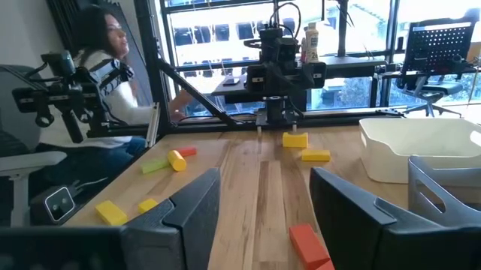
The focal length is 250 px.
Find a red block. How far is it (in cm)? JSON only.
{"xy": [310, 248], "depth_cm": 29.1}
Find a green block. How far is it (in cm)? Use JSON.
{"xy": [155, 164], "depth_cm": 56.2}
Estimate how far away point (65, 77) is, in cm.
66.4
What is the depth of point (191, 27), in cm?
353.3
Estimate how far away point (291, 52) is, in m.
0.574
